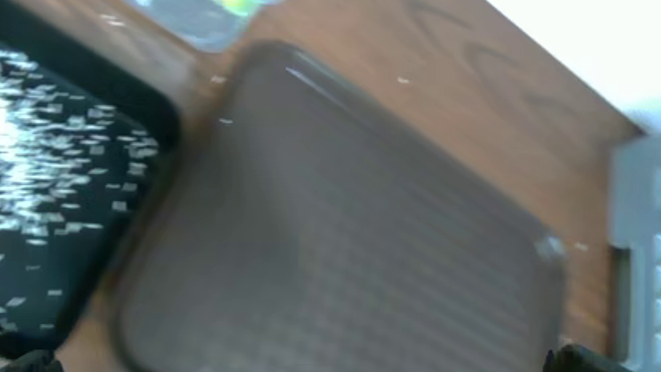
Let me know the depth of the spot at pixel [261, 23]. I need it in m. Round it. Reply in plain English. The distance from the camera to the spot at pixel [261, 23] is 0.46 m.
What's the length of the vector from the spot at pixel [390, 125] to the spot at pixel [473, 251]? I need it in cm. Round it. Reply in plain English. Measured point to point, the spot at pixel [390, 125] and the spot at pixel [473, 251] are 15 cm apart.
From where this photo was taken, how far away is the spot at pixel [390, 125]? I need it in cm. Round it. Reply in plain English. From the lens, the spot at pixel [390, 125] is about 51 cm away.
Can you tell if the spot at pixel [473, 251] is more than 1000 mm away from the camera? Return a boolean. False
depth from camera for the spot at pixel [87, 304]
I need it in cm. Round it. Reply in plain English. The spot at pixel [87, 304] sits 31 cm from the camera.
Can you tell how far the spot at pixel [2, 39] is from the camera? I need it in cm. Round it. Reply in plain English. Looking through the camera, the spot at pixel [2, 39] is about 33 cm away.
